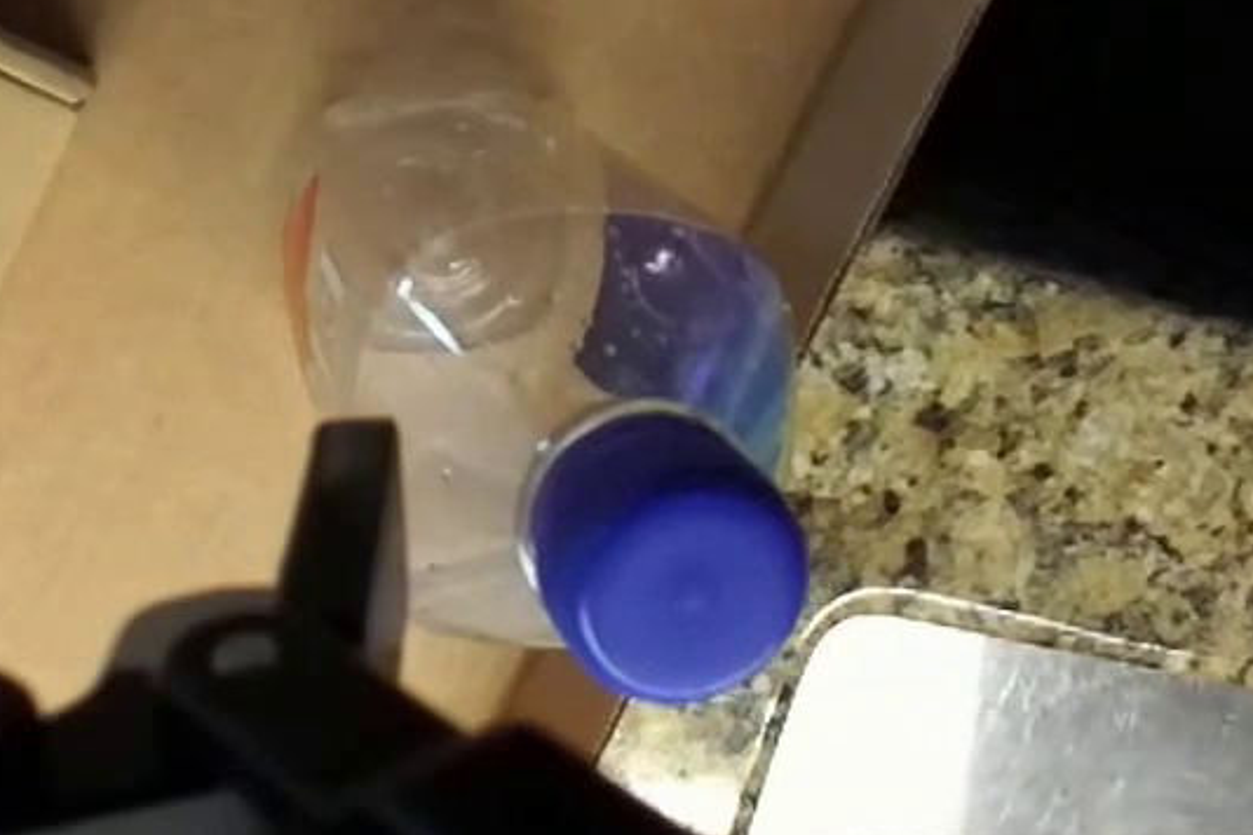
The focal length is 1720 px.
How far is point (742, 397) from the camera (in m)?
0.239
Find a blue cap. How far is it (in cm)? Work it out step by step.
Position in the image: (667, 545)
Edge pixels: (589, 428), (741, 682)
Size in pixels = √((741 − 589)² + (682 − 428)²) = 296 px
Physical size ≈ 3.4 cm
Distance from the camera = focal length × physical size / size in pixels = 1720 × 3.4 / 296 = 19.8 cm
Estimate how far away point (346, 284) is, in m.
0.256
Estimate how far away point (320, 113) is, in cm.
34.9
